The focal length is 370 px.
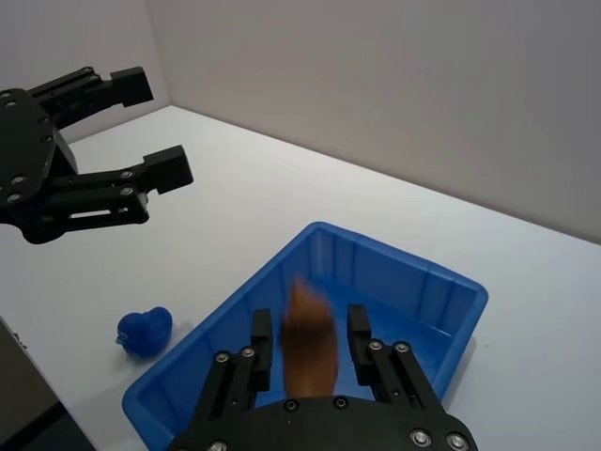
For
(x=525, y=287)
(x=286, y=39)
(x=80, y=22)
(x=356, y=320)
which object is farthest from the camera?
(x=80, y=22)

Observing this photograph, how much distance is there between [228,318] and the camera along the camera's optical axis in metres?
0.305

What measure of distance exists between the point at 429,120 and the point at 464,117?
0.047m

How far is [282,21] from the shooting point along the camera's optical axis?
57.2 cm

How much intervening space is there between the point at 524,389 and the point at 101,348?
15.25 inches

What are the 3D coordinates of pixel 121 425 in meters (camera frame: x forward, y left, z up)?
(0.303, 0.146, -0.165)

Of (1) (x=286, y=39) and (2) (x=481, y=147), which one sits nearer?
(2) (x=481, y=147)

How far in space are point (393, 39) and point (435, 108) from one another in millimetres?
104

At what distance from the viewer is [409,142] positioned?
537mm

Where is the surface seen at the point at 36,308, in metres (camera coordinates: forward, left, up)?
(0.410, 0.294, -0.093)

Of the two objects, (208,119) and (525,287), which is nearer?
(525,287)

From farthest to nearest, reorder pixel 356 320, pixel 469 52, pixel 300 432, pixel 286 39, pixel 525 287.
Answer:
pixel 286 39, pixel 469 52, pixel 525 287, pixel 356 320, pixel 300 432

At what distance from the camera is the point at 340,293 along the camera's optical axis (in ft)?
1.285

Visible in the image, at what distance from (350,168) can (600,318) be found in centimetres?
37.0

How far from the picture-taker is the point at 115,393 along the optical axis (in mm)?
325

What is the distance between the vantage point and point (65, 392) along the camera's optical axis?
329mm

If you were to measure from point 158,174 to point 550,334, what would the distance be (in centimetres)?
37.0

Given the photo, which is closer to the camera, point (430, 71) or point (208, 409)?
point (208, 409)

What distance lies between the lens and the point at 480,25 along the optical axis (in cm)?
40.7

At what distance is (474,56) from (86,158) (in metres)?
0.661

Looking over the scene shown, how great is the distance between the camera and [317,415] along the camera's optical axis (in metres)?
0.107

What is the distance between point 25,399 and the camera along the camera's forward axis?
92.6cm

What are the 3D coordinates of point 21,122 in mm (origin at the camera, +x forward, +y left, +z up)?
(173, 131, 49)
